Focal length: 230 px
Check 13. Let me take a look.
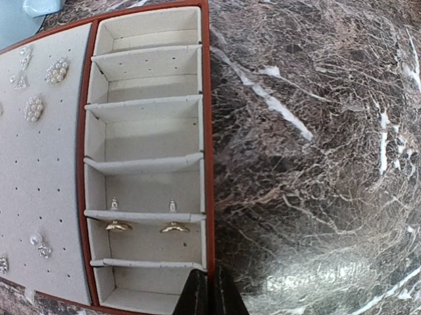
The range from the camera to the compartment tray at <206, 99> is 8.8 centimeters.
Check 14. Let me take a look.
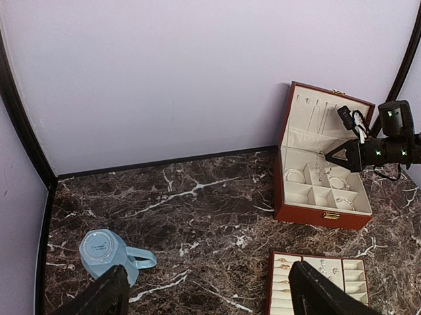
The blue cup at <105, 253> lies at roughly 27.4 centimeters from the camera.
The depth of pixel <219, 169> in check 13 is 11.1 centimeters.
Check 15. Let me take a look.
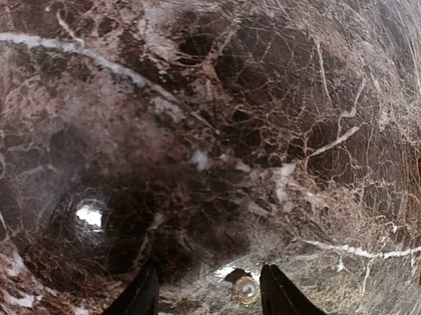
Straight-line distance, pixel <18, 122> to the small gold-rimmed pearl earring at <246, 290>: 14.0 centimeters.
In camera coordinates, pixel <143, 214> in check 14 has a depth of 45.0 centimeters.
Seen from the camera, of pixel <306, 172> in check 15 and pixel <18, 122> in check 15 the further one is pixel <306, 172> in check 15.
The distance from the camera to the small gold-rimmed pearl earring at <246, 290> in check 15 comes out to 10.5 centimeters.
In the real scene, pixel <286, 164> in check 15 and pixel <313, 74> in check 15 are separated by 5.1 centimeters, point to point.
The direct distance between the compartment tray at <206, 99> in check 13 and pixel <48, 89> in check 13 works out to 7.9 centimeters.
